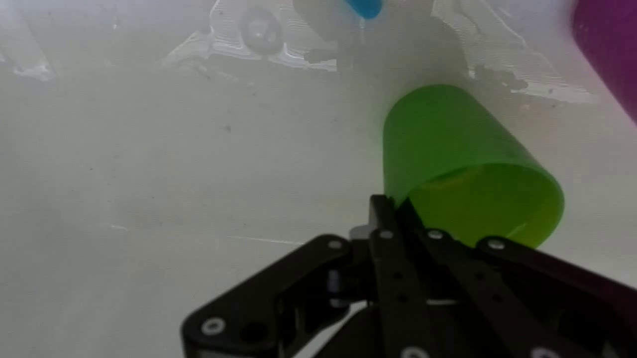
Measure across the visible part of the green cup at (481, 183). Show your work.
Actual size: about 10.0 cm
Opposite edges: (388, 115), (550, 234)
Size in pixels = sqrt((550 - 388)^2 + (234 - 115)^2) = 201 px
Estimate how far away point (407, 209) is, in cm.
15.0
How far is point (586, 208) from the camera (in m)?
0.27
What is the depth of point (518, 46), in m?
0.19
